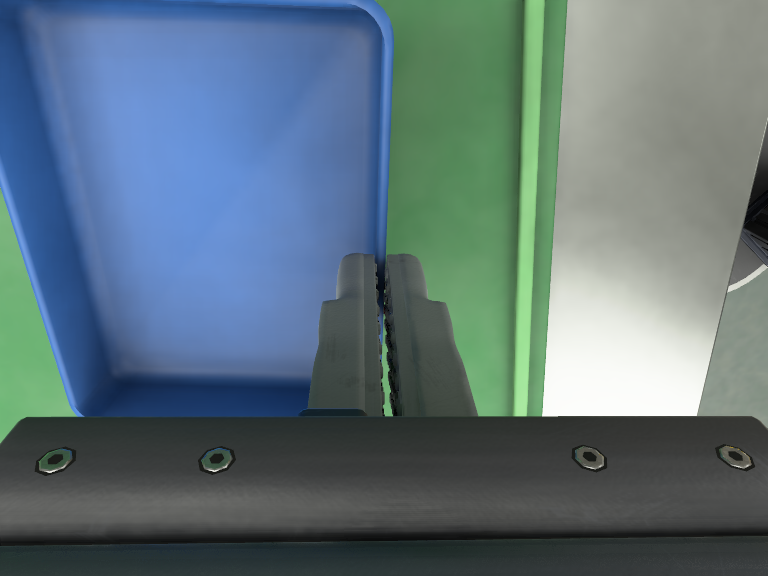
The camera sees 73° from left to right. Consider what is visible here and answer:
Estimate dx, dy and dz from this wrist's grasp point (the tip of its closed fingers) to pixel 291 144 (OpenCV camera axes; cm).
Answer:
(-2.8, -4.4, 0.3)

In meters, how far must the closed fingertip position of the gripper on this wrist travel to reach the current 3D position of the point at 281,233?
0.04

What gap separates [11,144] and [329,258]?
0.10 m

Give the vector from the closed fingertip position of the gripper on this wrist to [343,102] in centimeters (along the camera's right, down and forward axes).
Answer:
(-1.1, -5.5, -0.3)

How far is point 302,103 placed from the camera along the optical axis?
0.16 m

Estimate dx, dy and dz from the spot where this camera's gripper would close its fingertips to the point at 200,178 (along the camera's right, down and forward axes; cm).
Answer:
(-5.9, -3.4, 0.8)

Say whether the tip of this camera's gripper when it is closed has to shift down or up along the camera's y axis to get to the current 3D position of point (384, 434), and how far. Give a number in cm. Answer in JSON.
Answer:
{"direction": "down", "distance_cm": 2.3}

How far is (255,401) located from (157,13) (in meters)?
0.13

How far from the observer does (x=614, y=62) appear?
0.729 ft

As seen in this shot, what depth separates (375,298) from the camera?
0.441 ft

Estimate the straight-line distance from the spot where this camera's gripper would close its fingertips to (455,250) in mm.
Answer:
94

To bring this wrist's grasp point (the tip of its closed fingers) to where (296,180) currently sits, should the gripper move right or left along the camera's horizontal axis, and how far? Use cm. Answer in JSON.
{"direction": "left", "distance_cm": 2.8}

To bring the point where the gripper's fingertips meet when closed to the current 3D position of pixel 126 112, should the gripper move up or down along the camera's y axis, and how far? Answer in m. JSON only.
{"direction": "up", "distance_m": 0.053}

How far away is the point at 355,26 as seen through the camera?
0.15 m

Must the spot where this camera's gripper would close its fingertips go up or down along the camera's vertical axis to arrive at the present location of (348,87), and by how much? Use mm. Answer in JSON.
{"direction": "up", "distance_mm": 59}

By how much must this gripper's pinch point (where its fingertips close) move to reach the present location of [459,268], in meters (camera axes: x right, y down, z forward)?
(0.038, -0.008, 0.090)

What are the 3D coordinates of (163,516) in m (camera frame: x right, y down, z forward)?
(-0.026, 0.027, 0.061)

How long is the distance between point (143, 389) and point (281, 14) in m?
0.14

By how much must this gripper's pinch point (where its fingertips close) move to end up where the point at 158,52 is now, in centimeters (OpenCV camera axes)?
(-6.6, -6.8, -1.0)

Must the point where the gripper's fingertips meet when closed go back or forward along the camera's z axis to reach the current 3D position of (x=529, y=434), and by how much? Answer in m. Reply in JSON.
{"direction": "back", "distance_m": 0.089}
